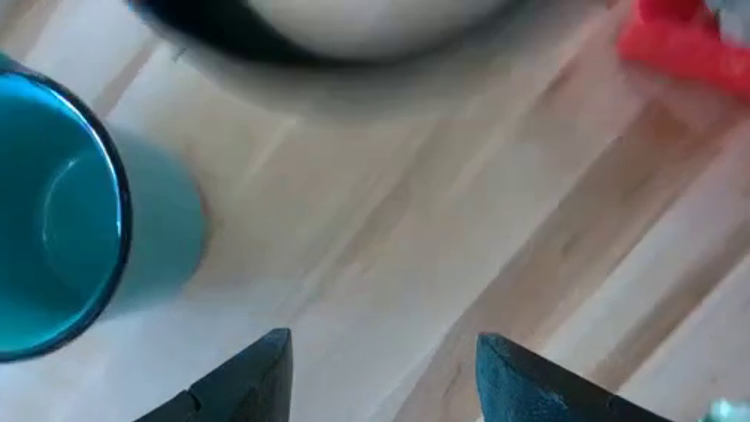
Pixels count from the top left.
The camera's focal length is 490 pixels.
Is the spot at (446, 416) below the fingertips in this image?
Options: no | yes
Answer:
yes
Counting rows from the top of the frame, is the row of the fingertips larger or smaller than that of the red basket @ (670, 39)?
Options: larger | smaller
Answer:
larger
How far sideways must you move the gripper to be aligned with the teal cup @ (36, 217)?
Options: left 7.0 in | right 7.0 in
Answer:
left 7.0 in
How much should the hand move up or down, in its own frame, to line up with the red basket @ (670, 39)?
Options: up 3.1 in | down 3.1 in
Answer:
up 3.1 in
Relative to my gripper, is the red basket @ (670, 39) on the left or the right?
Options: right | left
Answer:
right
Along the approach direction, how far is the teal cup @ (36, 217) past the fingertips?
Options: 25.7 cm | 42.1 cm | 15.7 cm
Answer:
15.7 cm
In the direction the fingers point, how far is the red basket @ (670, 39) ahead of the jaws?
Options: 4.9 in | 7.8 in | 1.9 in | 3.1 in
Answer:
4.9 in
